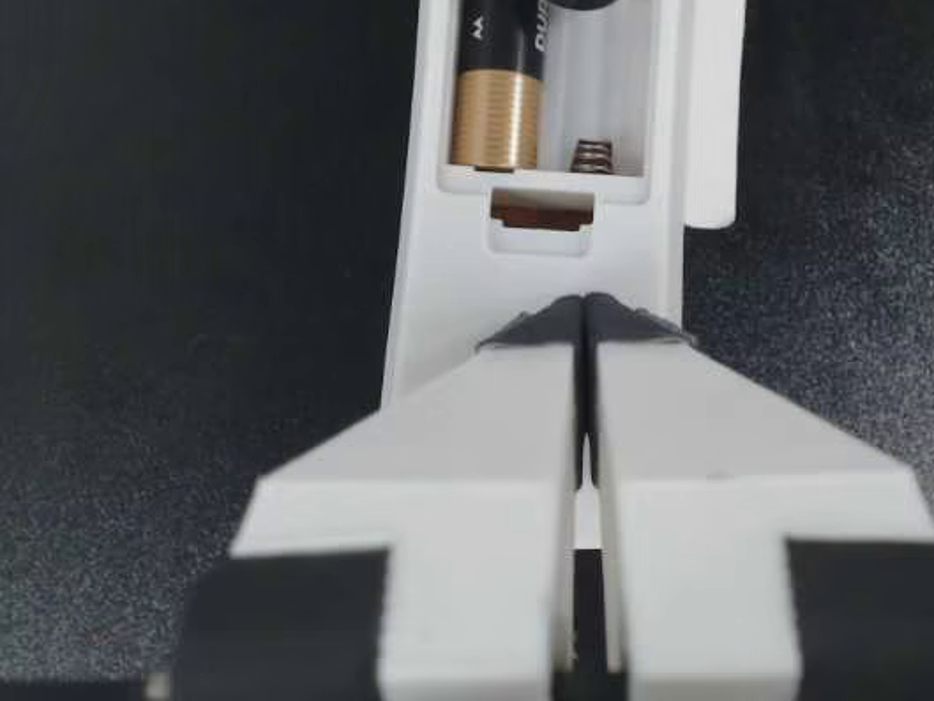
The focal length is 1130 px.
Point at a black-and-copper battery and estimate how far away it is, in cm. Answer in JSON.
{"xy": [504, 29], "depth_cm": 17.5}
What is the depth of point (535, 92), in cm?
17.7
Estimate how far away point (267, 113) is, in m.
0.196
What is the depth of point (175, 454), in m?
0.189
